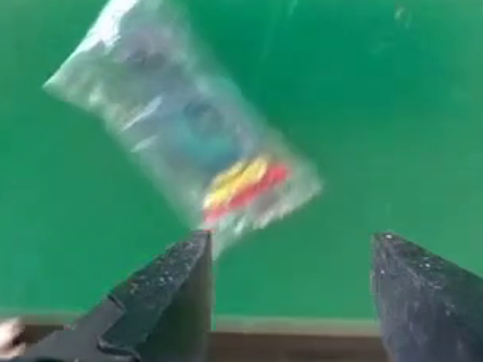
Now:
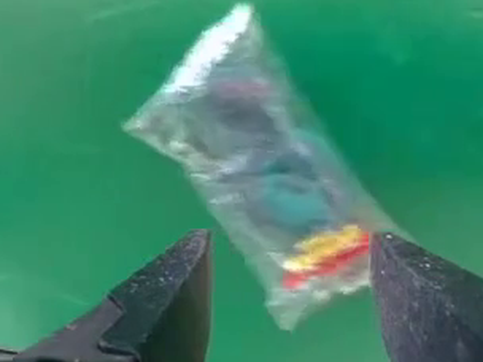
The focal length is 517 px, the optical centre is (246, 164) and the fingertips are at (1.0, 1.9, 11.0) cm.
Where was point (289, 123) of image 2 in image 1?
[196, 70]
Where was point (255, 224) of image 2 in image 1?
[171, 166]
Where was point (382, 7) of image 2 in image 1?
out of view
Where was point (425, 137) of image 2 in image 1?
[319, 76]
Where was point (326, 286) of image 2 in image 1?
[240, 220]
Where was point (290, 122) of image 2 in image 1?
[197, 69]
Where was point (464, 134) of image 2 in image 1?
[353, 72]
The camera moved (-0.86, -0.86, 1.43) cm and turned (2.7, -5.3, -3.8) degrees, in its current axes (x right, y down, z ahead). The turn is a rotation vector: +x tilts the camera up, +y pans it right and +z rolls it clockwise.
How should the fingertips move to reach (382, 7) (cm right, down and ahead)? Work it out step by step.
In image 1: out of view, so can't triangulate
Estimated depth ≈ 11.3 cm
Right of the camera = (x − centre x) × depth / focal length = (382 − 246) × 11.3 / 517 = 3.0 cm
Down from the camera = (y − centre y) × depth / focal length = (7 − 164) × 11.3 / 517 = -3.4 cm
Offset = (right, down, depth) − fingertips = (3.0, -3.4, 11.3) − (1.0, 1.9, 11.0) = (2.0, -5.3, 0.3) cm
Between the fingers? no
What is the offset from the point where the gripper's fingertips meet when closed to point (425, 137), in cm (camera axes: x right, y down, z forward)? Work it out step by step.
In image 1: (319, 76)
Lens distortion: small
Corrected for the turn = (319, 76) rotated by (-2.7, 5.3, 3.8) degrees = (373, 106)
Disparity in x = 373 − 425 = -52 px
Pixels from centre = 373 − 246 = 127 px
Depth = (focal length × move right − pixels from centre × move ahead) / disparity = (517 × (-0.86) − 127 × 1.43) / (-52) = (-444.62 − 181.61) / (-52) = -626.23 / (-52) = 12.0 cm
Right of the camera = (x − centre x) × depth / focal length = (425 − 246) × 12.0 / 517 = 4.2 cm
Down from the camera = (y − centre y) × depth / focal length = (137 − 164) × 12.0 / 517 = -0.6 cm
Offset = (right, down, depth) − fingertips = (4.2, -0.6, 12.0) − (1.0, 1.9, 11.0) = (3.2, -2.5, 1.0) cm
Between the fingers? no
